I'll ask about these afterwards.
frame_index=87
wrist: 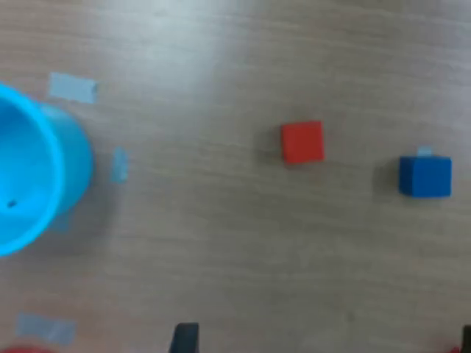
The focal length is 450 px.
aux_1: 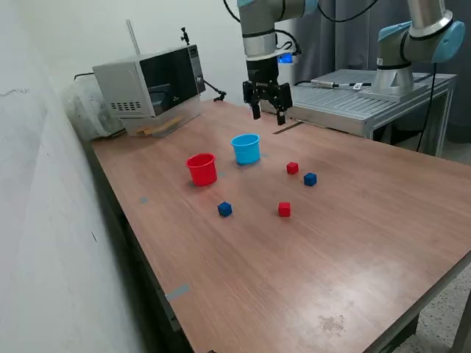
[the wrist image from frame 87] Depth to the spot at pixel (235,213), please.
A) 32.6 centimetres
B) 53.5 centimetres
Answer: A) 32.6 centimetres
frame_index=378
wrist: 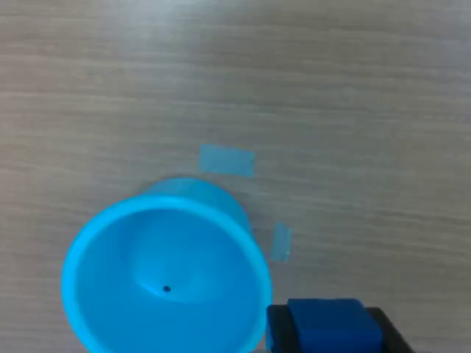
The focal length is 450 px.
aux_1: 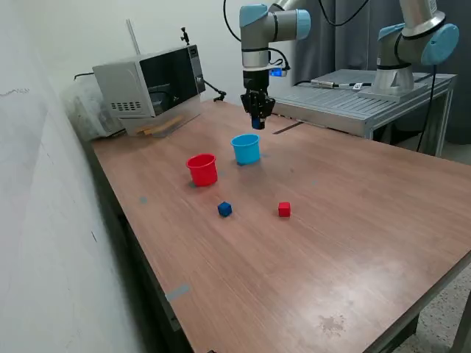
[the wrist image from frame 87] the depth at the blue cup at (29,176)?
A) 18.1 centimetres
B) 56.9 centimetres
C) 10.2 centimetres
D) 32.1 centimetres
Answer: D) 32.1 centimetres
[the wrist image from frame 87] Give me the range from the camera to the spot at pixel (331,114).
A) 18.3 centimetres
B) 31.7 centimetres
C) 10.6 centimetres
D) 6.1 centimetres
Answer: B) 31.7 centimetres
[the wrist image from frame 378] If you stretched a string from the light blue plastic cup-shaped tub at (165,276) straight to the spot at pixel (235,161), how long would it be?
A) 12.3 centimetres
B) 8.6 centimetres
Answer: B) 8.6 centimetres
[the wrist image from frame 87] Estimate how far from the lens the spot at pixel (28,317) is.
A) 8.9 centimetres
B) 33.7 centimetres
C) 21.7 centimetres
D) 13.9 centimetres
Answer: B) 33.7 centimetres
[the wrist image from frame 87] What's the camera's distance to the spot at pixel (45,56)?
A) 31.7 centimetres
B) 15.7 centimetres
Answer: A) 31.7 centimetres
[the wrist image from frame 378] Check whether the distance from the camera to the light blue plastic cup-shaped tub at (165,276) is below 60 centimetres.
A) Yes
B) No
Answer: A) Yes
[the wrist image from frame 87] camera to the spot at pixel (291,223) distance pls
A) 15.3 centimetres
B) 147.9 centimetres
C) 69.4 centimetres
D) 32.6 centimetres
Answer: D) 32.6 centimetres
